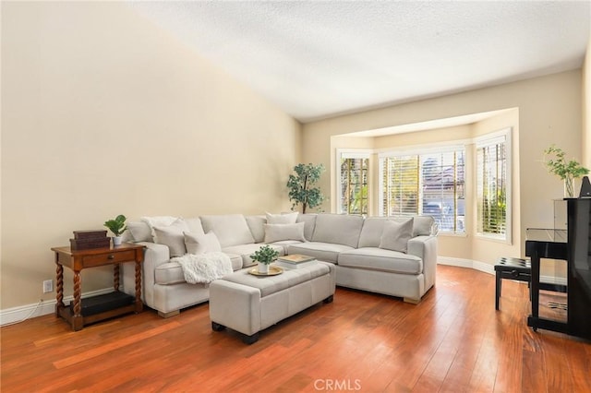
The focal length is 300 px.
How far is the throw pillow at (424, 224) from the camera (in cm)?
403.5
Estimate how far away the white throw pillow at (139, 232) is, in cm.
353.9
